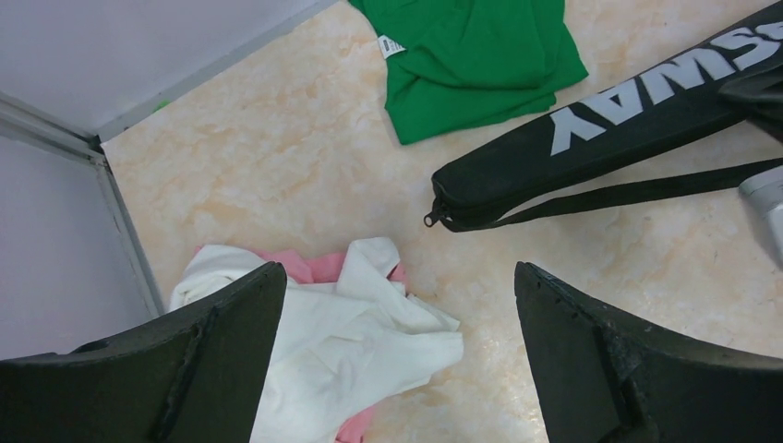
Input: Work out how far the gripper fingertips are from the pink cloth seen at [319, 269]. Measure in inches.
Output: 11.0 inches
Input: Give me the side offset to the long black bag seen at [713, 87], measured from the fingertips. Measure in inches.
Output: right 8.9 inches
Input: State the lateral offset of the white cloth seen at [366, 341] with respect to the gripper tips. Measure in inches.
Output: left 1.1 inches
Input: Along the direction of approach, how far does the white cloth seen at [366, 341] lie ahead of the tips? Measure in inches.
Output: 2.7 inches
Input: What's the horizontal offset of the black strap seen at [721, 179] from the tool tip in this view? Measure in inches.
Output: right 12.5 inches
